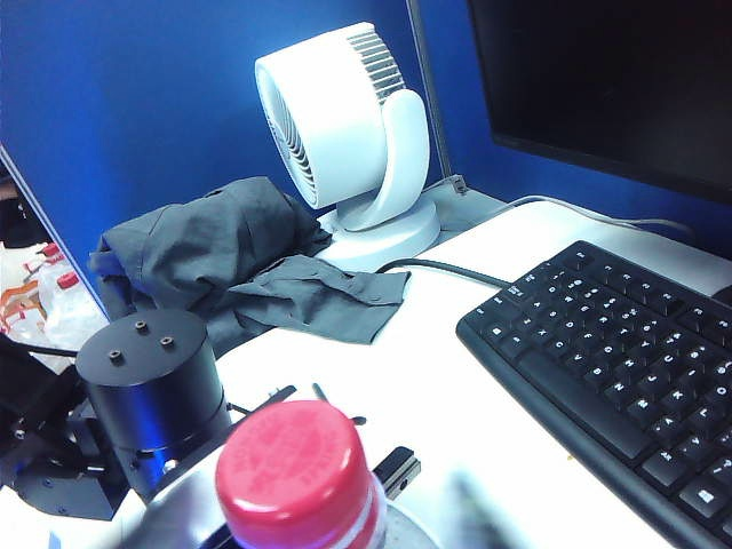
Prompt: Quick one: depth of the cap at <294, 469>? Give it in mm.
Response: 109 mm

Prompt: Which of pixel <373, 97> and pixel <286, 40> is at the front, depth-wise?
Response: pixel <373, 97>

Prompt: How far does the camera sit from pixel <472, 525>? Give it in mm.
Response: 325 mm

Prompt: Report the depth value at pixel <466, 206>. Give it in mm.
Response: 806 mm

Prompt: Give me the range from the camera to pixel <599, 260>. Give it in mm.
Response: 457 mm

Prompt: checking depth order, pixel <622, 57> or pixel <84, 72> nearer the camera?
Response: pixel <622, 57>

